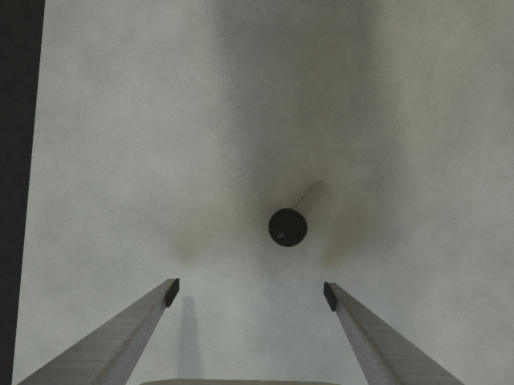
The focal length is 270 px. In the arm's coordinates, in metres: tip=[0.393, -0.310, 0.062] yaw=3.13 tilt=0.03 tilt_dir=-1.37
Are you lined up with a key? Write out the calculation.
Key: at (295, 218)
Where the gripper would land: (252, 271)
Offset right in the picture ≈ 0.023 m
Offset up in the picture ≈ 0.032 m
Picture right, in the arm's axes = (cos(yaw), sin(yaw)) = (cos(3.13), sin(3.13)) = (-1.000, 0.012)
Picture up, in the arm's axes = (-sin(yaw), cos(yaw)) = (-0.012, -1.000)
Move = offset right × picture right + offset up × picture up = 0.023 × (-1.000, 0.012) + 0.032 × (-0.012, -1.000) = (-0.023, -0.032) m
New position = tip + move = (0.393, -0.310) + (-0.023, -0.032) = (0.370, -0.342) m
Length of the move = √((-0.023)² + (-0.032)²) = 0.039 m
Lined up (within 0.02 m)? 0.039 ≥ 0.02, so no
